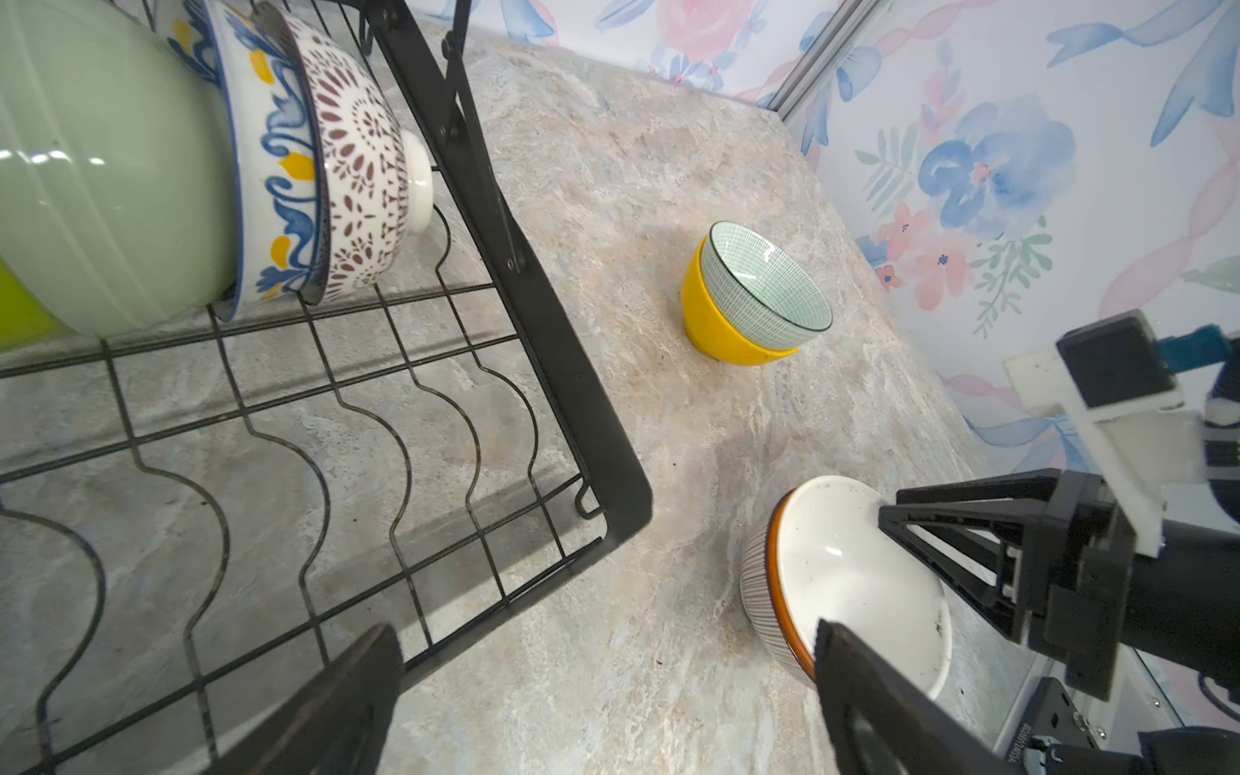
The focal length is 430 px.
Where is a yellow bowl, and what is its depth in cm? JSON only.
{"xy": [712, 334], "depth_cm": 31.7}
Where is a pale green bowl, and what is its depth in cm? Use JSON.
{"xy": [118, 197], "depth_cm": 12.9}
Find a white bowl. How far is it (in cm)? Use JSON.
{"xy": [824, 566], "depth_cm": 27.1}
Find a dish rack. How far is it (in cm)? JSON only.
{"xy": [540, 321], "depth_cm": 23.8}
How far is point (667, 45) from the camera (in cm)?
51.8
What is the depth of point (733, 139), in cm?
54.0
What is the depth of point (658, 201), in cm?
41.4
